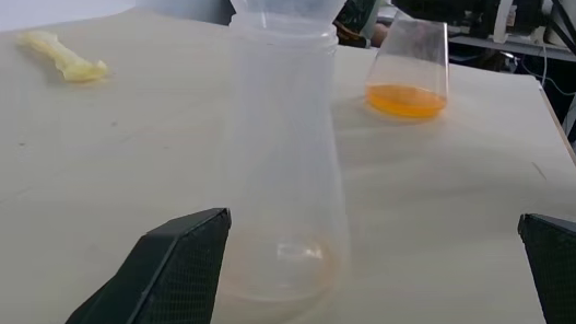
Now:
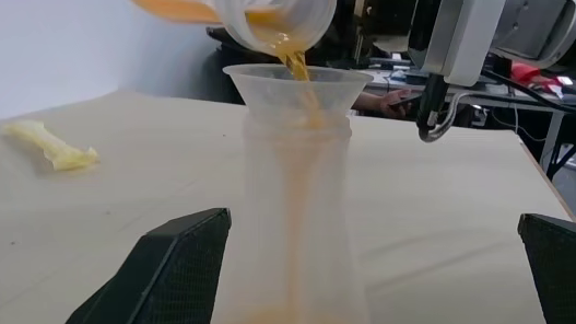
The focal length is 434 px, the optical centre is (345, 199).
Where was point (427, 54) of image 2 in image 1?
moved
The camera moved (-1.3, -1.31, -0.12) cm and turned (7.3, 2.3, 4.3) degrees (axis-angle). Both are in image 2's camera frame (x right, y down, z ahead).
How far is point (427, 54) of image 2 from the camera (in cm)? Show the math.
In image 1: it moved, so can't triangulate
Depth by eye ~ 18.6 cm
